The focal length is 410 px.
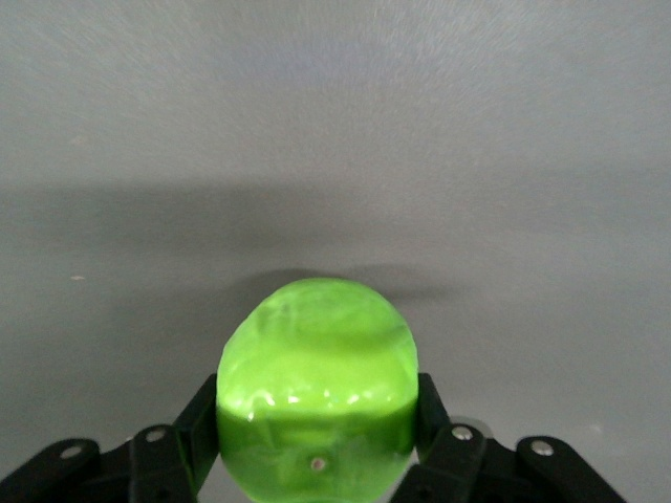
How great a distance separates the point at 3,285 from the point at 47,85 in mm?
94

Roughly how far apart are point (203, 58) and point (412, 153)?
9.4 centimetres

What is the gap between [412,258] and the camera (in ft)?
0.631

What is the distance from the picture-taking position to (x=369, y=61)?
0.537 ft

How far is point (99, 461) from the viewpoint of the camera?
0.347 feet

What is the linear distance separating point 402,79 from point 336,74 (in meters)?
0.027

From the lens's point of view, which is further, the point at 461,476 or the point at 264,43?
the point at 264,43

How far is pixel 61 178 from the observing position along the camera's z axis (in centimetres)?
17.2

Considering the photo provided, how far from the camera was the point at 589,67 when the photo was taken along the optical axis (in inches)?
6.65

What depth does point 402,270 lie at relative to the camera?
194 millimetres

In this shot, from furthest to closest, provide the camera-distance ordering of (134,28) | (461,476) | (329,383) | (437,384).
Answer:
1. (437,384)
2. (134,28)
3. (329,383)
4. (461,476)

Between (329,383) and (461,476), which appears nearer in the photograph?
(461,476)

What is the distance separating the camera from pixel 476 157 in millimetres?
179

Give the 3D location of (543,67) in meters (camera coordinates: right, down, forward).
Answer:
(0.086, -0.078, 0.168)

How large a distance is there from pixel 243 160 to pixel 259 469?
11.9 cm

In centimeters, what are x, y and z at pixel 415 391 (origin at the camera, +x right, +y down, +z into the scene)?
(2.5, 4.4, 12.9)

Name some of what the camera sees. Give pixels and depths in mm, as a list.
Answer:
- apple [316,347]: 122 mm

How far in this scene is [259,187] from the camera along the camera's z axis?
17.8 cm
